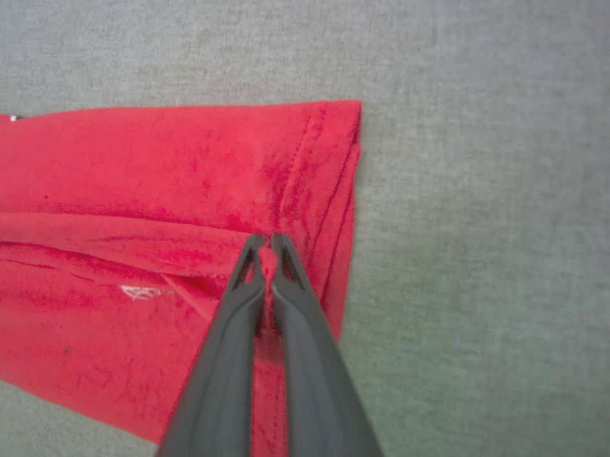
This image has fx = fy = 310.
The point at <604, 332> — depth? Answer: 11.2cm
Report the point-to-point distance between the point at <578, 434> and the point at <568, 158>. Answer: 9.4cm
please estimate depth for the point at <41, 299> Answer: 13.2cm
